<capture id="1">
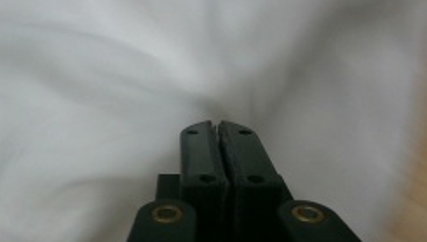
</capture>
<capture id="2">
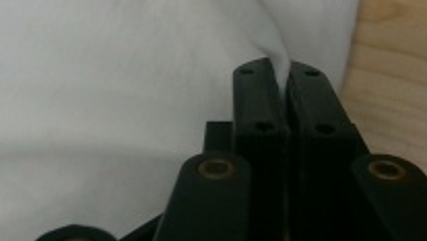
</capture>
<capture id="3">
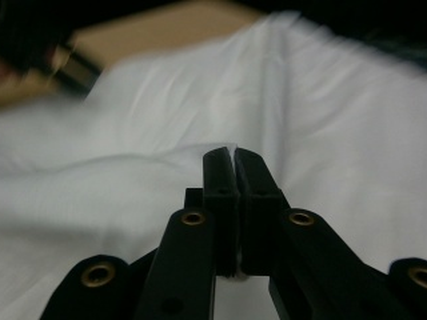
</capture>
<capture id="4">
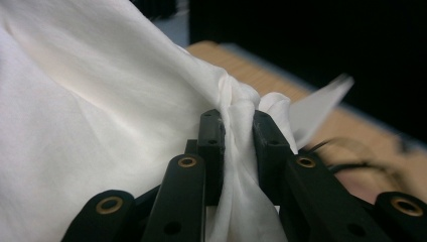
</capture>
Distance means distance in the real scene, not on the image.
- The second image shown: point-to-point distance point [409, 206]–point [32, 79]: 9.3 cm
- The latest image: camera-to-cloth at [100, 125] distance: 16.9 cm
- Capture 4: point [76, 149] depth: 15.7 cm
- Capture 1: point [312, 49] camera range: 21.0 cm
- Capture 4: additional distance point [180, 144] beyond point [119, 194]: 10.6 cm
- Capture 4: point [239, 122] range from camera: 10.1 cm
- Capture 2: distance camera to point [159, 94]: 10.8 cm
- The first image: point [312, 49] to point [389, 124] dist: 5.5 cm
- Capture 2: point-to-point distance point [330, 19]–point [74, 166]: 7.0 cm
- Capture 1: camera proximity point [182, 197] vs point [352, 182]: Point [182, 197]
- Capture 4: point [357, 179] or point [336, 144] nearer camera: Point [357, 179]
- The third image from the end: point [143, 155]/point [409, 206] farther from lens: Point [143, 155]
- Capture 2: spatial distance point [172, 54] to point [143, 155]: 2.6 cm
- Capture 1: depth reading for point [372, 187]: 18.3 cm
